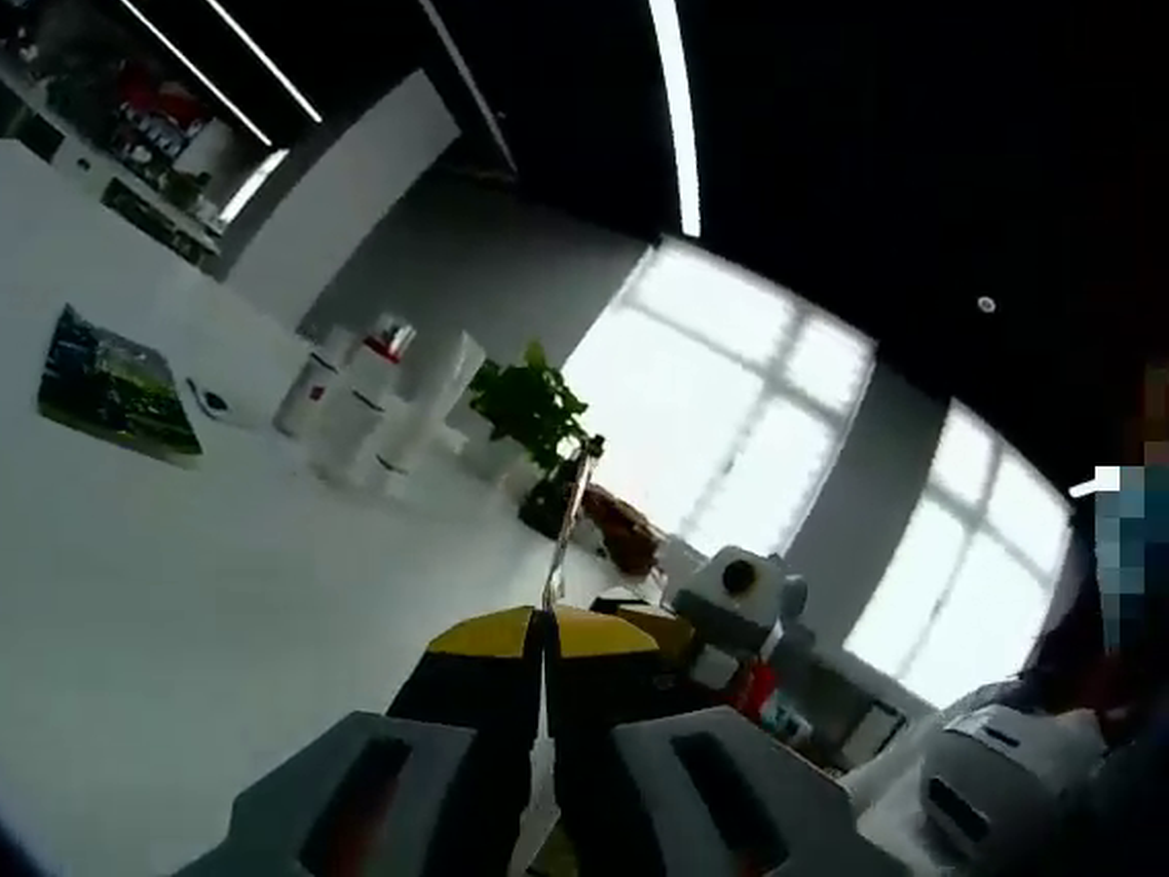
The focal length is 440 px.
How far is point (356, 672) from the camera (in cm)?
16.6
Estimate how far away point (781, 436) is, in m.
2.184
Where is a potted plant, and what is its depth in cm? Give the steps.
Pixel: (526, 403)
Opposite edges: (522, 361), (536, 467)
Span in pixels = sqrt((536 - 522)^2 + (467 - 361)^2) = 107 px
Real span ≈ 27.7 cm
Distance from the camera = focal length * real span / span in pixels = 440 * 27.7 / 107 = 113.9 cm
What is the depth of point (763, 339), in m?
2.388
